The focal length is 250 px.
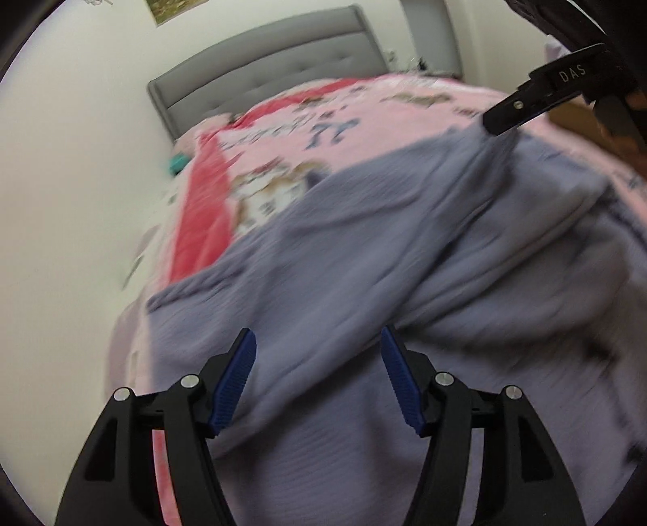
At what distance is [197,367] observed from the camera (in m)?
0.16

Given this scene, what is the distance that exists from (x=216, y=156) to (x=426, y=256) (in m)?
0.86

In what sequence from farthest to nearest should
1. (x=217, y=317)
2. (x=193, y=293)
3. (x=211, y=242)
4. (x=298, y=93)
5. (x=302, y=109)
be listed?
(x=298, y=93) > (x=302, y=109) > (x=211, y=242) > (x=193, y=293) > (x=217, y=317)

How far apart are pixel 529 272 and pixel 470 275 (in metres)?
0.05

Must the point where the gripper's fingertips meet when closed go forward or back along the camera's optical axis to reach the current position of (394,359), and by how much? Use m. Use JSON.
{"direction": "back", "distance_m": 0.036}

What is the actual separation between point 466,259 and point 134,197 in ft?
3.24

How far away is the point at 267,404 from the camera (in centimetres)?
12.9

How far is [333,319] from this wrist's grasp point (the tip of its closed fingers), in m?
0.02

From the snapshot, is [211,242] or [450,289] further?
[211,242]

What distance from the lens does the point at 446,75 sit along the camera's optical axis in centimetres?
126.5

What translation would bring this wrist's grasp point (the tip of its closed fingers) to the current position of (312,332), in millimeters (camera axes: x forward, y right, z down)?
(19, -5, 2)

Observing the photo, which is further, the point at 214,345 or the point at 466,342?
the point at 214,345

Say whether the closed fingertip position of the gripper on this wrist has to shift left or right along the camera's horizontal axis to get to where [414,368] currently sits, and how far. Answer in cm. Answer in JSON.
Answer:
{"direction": "right", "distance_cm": 3.4}

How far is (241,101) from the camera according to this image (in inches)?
48.53

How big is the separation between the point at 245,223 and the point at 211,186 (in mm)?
278

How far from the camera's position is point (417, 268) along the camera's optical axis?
14.9 centimetres

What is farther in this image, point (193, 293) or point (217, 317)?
point (193, 293)

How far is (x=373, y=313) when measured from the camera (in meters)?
0.14

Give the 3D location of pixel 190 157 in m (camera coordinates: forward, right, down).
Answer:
(1.048, -0.674, -0.589)

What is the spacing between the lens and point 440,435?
0.163 ft

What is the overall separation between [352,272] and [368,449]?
0.372ft

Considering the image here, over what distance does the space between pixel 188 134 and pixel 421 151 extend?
139.5cm

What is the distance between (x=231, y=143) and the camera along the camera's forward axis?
848mm

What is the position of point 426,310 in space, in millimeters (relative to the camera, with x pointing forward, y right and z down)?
(144, 65, 24)

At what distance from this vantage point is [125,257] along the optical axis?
0.55 meters

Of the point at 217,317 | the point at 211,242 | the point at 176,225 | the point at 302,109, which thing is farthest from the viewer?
the point at 302,109

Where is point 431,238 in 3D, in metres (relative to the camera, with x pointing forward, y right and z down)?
(0.154, 0.073, -0.023)
